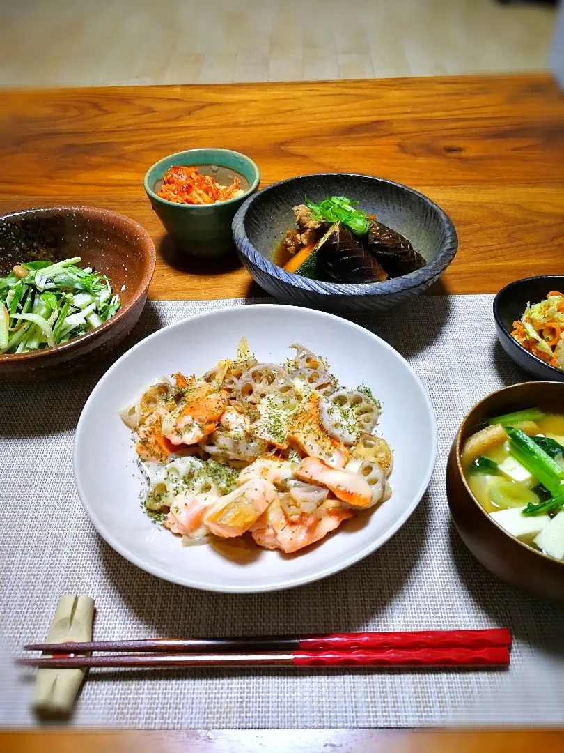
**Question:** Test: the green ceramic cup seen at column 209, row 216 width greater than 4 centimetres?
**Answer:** yes

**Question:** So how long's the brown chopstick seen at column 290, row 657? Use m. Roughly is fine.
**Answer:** 0.22 metres

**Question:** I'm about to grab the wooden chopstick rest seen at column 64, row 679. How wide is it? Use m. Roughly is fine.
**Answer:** 0.02 metres

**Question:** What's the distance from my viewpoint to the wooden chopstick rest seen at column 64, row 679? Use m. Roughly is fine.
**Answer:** 0.27 metres

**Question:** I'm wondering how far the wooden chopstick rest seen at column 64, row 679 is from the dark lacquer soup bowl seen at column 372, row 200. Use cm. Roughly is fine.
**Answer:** 37 centimetres

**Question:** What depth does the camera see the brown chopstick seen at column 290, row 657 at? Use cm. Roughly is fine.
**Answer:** 27 centimetres

